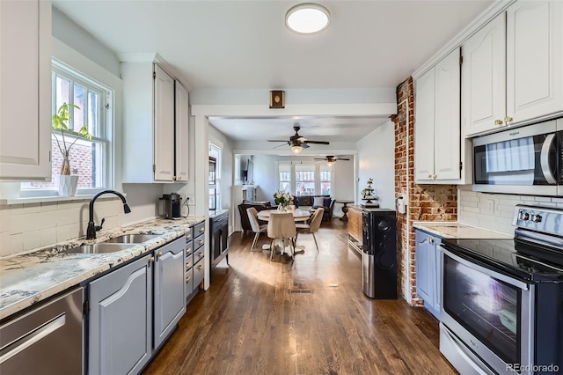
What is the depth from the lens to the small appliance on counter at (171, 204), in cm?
303.1
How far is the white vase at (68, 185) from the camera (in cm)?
176.0
